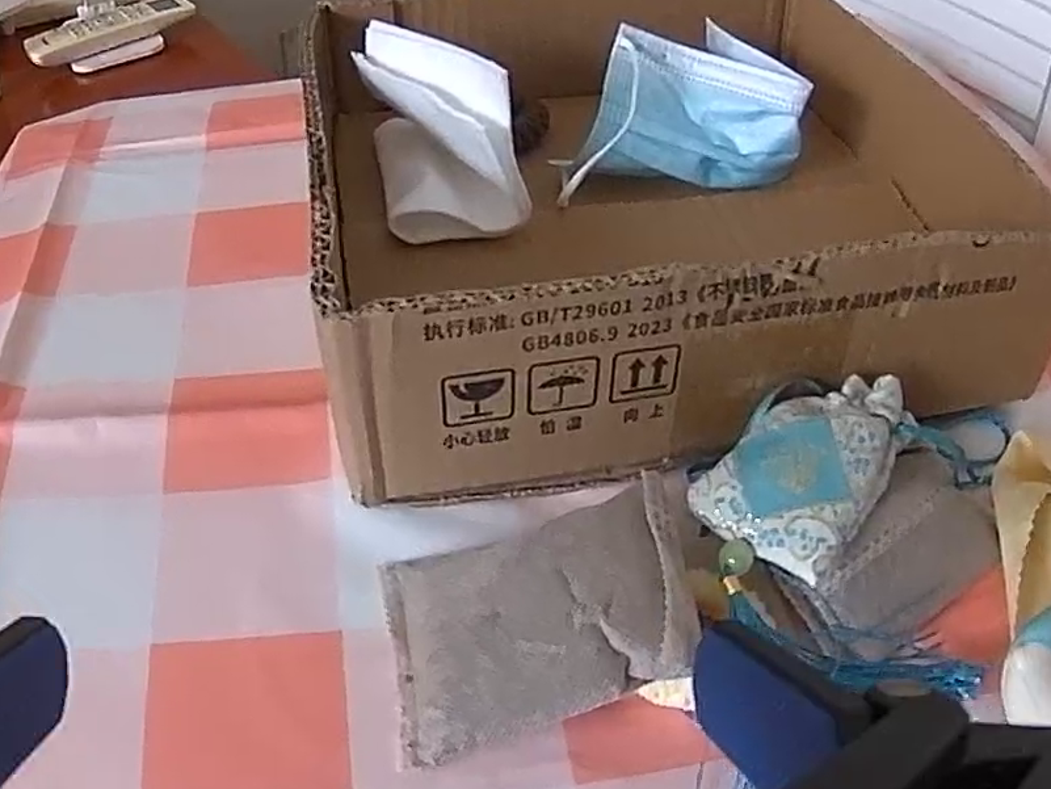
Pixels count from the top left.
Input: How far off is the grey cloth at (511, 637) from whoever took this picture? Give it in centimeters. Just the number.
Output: 24.5
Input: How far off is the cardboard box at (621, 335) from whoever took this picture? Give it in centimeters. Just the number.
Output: 26.3
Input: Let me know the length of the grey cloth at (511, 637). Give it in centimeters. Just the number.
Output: 8.1
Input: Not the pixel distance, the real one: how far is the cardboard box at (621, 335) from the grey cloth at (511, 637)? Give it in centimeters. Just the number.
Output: 8.7
